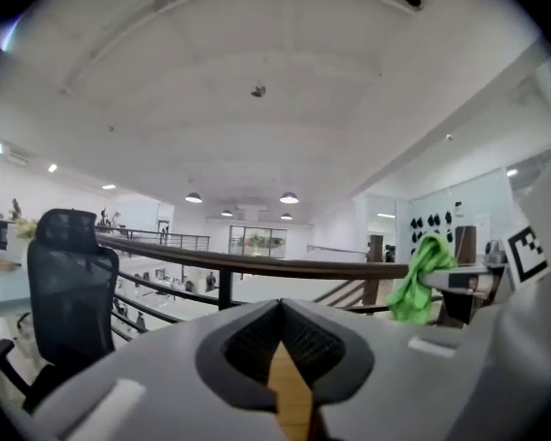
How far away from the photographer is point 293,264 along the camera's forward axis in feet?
1.954

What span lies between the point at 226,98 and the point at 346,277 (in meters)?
3.206

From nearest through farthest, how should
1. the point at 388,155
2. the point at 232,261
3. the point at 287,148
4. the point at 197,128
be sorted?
the point at 232,261, the point at 388,155, the point at 197,128, the point at 287,148

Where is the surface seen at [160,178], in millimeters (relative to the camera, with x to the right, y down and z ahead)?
(-3479, -1334, 3713)

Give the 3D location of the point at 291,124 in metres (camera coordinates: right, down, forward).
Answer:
(0.331, -2.061, 2.837)

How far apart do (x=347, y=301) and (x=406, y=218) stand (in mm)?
2773

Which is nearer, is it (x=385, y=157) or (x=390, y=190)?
(x=385, y=157)

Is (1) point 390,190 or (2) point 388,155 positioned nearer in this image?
(2) point 388,155

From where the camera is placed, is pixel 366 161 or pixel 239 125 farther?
pixel 239 125

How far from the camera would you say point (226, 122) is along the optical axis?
2.767m

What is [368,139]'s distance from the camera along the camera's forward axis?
2.094 meters

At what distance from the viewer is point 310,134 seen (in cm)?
306.2

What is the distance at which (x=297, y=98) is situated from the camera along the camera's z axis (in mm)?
2202

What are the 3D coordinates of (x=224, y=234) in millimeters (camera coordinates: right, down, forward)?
(-2001, 547, 5571)

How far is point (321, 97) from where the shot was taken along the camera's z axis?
2.122m

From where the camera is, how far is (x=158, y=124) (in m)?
2.470

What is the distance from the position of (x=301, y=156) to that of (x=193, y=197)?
343.0 centimetres

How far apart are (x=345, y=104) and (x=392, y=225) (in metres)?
2.976

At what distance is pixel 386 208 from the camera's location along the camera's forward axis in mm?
3108

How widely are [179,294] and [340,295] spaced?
2.079 meters

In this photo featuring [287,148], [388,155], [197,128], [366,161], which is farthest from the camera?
[287,148]

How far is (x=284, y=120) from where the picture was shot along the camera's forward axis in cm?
274.4

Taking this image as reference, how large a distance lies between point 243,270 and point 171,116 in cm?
364.7
